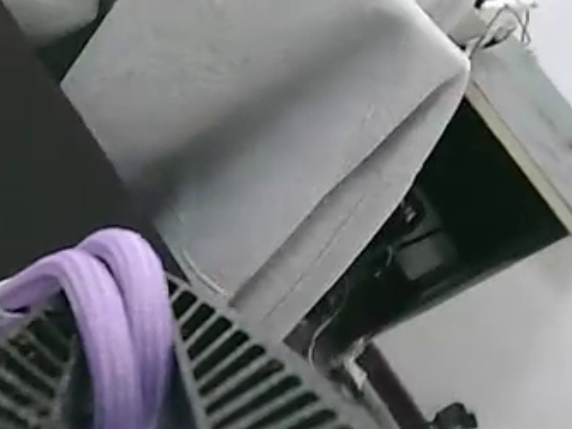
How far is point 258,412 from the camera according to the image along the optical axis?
98 millimetres

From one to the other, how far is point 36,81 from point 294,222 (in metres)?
0.29

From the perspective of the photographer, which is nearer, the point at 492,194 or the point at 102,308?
the point at 102,308

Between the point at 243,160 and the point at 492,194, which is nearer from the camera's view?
the point at 243,160

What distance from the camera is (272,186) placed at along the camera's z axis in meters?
0.75

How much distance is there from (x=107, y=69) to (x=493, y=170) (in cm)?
130.6

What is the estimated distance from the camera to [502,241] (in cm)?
188.8

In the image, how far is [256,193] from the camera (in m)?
0.76

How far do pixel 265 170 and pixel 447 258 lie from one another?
128.8cm

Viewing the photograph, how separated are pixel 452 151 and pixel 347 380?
1.991 feet

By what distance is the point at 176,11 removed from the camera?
705 millimetres

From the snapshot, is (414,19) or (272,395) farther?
(414,19)

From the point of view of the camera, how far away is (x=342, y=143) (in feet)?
2.40

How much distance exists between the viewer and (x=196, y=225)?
782mm

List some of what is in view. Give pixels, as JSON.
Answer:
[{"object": "strap", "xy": [122, 337]}]

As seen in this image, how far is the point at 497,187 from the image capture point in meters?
1.88

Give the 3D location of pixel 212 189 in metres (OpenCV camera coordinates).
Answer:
(-0.073, -0.024, 0.774)

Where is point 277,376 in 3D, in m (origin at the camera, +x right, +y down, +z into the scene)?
(-0.001, 0.021, 0.103)
